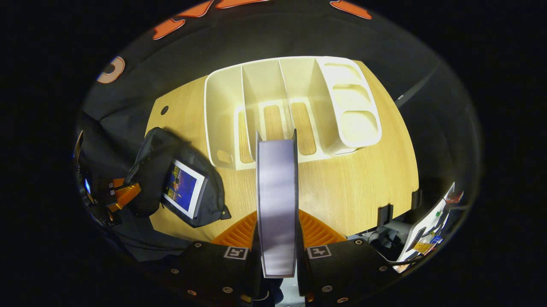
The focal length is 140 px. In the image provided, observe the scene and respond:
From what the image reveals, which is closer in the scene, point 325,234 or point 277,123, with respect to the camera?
point 325,234

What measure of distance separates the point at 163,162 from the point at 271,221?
1.209 feet

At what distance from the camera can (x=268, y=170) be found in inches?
4.52

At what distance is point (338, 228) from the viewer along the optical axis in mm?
301

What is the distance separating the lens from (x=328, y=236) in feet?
0.270

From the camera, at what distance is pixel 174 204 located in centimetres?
33.2

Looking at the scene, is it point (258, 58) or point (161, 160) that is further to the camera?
point (258, 58)

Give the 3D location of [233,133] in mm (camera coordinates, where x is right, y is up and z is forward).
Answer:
(-119, 79, 380)

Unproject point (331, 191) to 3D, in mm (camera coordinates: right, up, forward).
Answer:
(147, -99, 324)

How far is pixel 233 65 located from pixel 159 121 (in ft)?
1.663

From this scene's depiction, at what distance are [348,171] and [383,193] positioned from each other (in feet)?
0.497

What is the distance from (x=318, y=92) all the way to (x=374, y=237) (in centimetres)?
138.2

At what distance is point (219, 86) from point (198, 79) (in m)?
0.365

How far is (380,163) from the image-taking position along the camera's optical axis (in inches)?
12.44

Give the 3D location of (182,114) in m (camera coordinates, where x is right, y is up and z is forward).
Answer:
(-0.369, 0.197, 0.437)

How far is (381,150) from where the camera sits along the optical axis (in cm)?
32.0

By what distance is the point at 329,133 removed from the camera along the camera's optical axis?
26.7cm

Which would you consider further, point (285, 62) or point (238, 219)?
point (238, 219)

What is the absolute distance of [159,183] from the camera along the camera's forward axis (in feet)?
0.991

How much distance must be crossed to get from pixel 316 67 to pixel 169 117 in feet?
1.943

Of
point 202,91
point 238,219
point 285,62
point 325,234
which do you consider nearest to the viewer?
point 325,234

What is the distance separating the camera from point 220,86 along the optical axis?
10.81 inches

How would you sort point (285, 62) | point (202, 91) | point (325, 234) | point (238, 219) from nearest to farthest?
point (325, 234) → point (285, 62) → point (238, 219) → point (202, 91)
